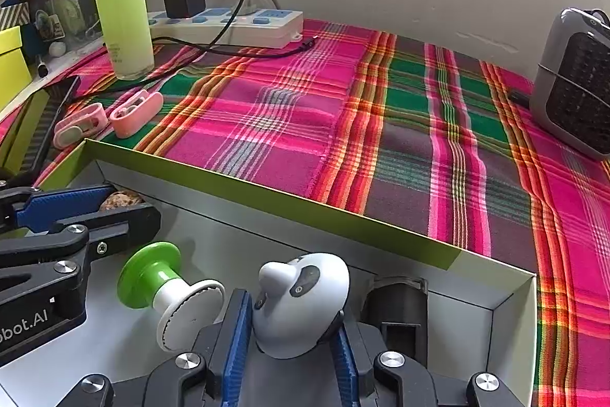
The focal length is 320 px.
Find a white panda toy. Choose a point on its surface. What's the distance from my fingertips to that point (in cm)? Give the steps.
Where the fingertips would meet: at (288, 307), depth ≈ 12.9 cm
White panda toy: at (304, 302), depth ≈ 9.8 cm
Forward = object depth - fingertip depth = 9.8 - 12.9 = -3.1 cm
Right of the fingertips ≈ 0.5 cm
Down from the fingertips ≈ -1.0 cm
Straight-line distance = √(forward² + right² + down²) = √((-3.1)² + 0.5² + (-1.0)²) = 3.3 cm
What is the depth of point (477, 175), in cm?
17.9
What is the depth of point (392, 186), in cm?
17.7
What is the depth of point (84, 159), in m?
0.160
